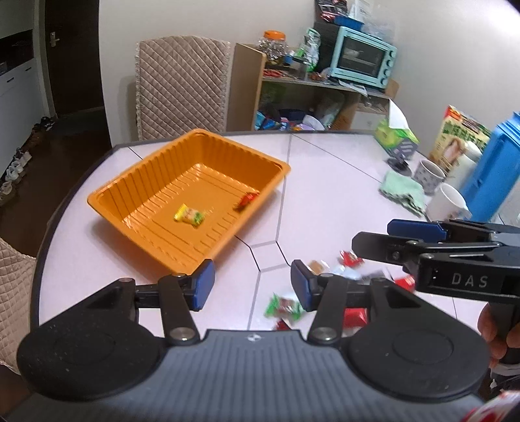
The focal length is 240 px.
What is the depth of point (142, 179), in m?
0.38
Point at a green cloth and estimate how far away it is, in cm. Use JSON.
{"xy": [403, 192], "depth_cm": 50.3}
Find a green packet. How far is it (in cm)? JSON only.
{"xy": [283, 307], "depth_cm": 28.5}
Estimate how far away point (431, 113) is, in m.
0.99
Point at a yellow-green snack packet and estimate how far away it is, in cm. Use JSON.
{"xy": [189, 216], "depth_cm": 37.6}
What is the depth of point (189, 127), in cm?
114.0
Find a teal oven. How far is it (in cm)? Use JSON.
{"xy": [362, 62], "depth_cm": 111.2}
